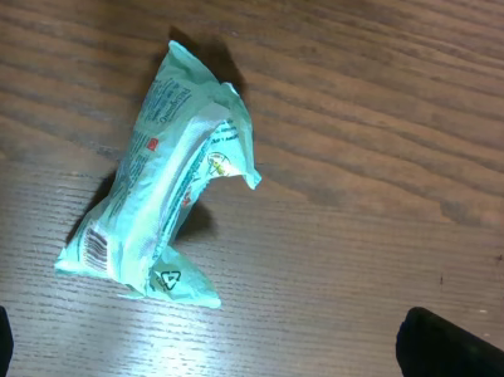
Q1. What is the lateral distance, with direction, from the gripper tips to the barcode? Round it.
A1. Left: 5 centimeters.

Q2. Estimate the distance between the fingertips and the green packet. Round it.
A2. 9 centimeters.

Q3. Guess how far the barcode is from the lens. Round it.
A3. 18 centimeters.

